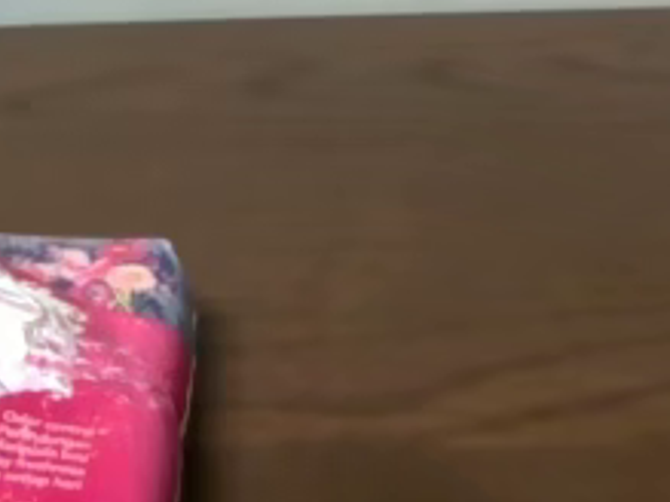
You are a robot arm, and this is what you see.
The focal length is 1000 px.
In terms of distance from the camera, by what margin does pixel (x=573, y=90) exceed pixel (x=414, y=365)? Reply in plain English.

About 0.173 m further away.

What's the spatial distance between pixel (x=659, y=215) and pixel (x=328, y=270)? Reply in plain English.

My estimate is 0.145 m.

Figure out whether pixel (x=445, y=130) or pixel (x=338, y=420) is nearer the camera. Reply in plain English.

Pixel (x=338, y=420).

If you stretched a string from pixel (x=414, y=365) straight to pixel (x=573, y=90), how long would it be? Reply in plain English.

Close to 0.232 m.

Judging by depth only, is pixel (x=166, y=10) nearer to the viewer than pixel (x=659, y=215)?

No.

